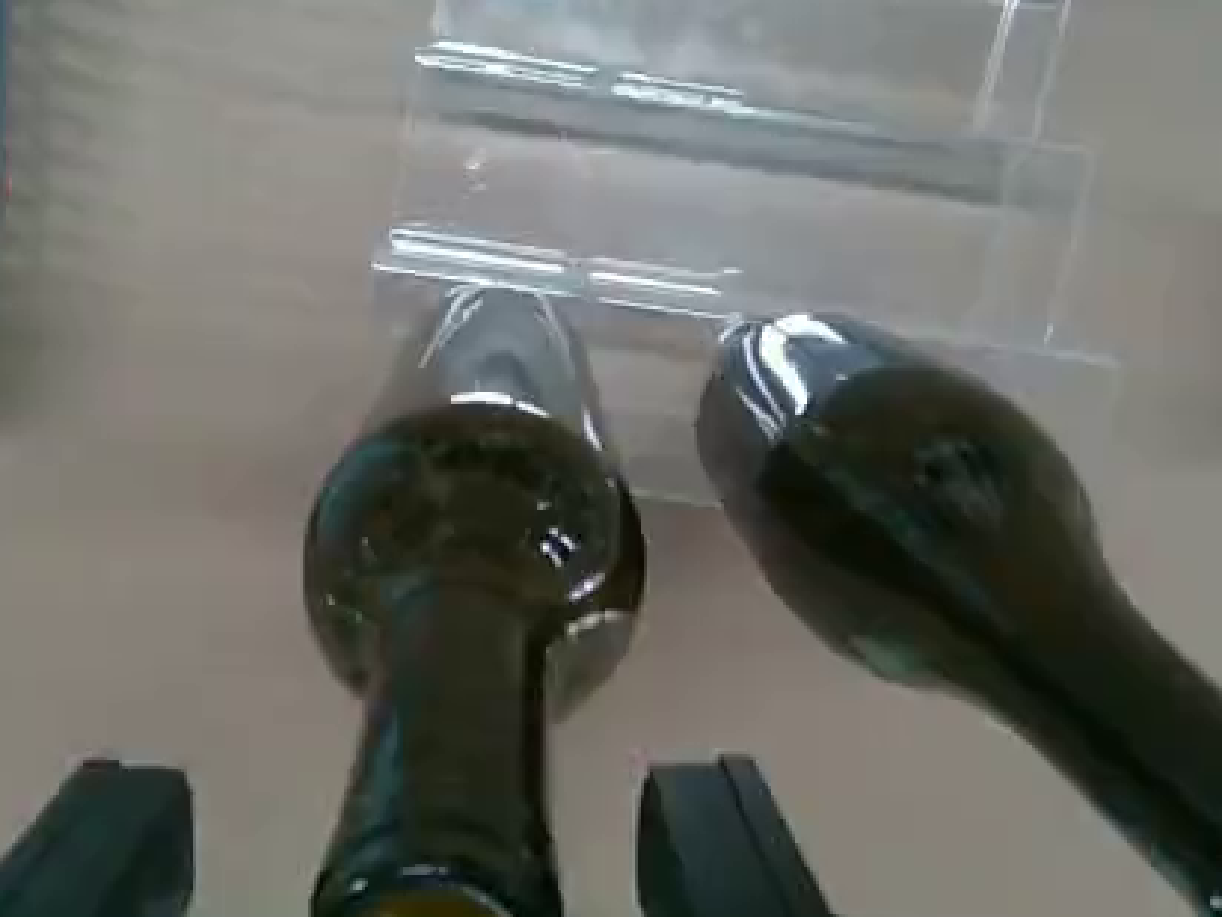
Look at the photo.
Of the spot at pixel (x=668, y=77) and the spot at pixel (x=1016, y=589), the spot at pixel (x=668, y=77) is lower.
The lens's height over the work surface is 0.577 metres.
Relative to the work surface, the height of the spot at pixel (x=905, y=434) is 0.290 metres.
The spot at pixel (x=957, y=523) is 0.326 metres above the work surface.
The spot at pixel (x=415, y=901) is 0.467 metres above the work surface.
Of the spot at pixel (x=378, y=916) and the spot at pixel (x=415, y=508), the spot at pixel (x=378, y=916) is higher.
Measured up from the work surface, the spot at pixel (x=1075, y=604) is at 0.363 metres.
